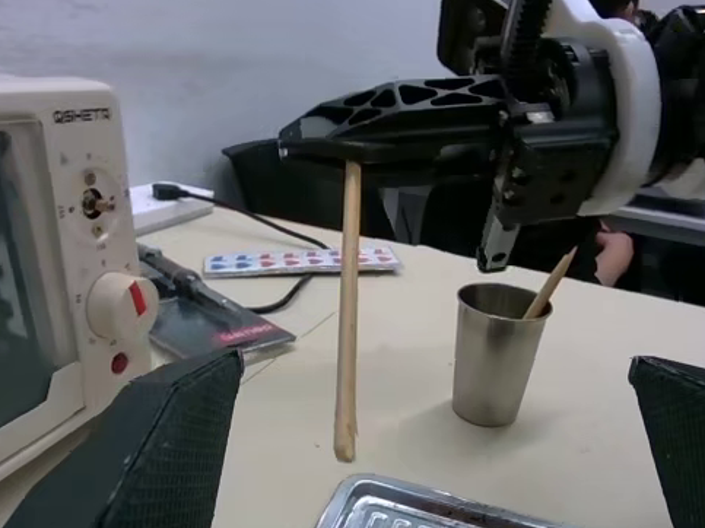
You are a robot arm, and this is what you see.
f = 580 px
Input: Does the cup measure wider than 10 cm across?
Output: no
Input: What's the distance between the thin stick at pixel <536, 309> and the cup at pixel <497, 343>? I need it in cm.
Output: 3.4 cm
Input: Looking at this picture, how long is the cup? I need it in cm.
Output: 10.7 cm
